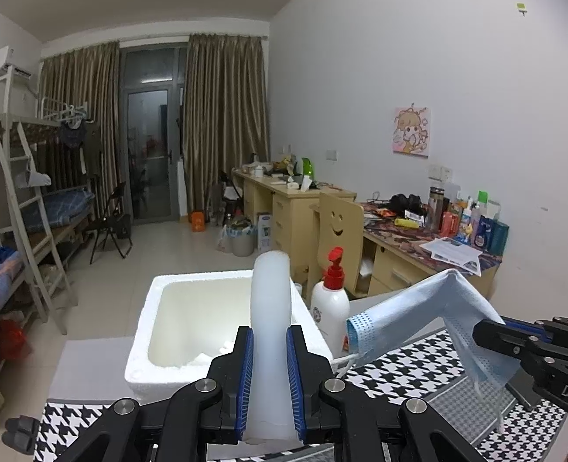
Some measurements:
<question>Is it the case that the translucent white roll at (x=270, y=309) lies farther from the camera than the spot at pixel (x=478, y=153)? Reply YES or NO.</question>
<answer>NO</answer>
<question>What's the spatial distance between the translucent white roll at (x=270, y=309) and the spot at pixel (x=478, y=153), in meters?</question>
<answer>1.42 meters</answer>
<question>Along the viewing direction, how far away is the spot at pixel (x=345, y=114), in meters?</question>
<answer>2.06 meters</answer>
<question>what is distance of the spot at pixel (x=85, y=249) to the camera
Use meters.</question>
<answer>2.60 meters</answer>
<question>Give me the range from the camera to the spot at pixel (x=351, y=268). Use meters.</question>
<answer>1.21 meters</answer>
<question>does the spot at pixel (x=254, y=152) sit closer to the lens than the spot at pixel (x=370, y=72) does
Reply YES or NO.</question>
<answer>NO</answer>
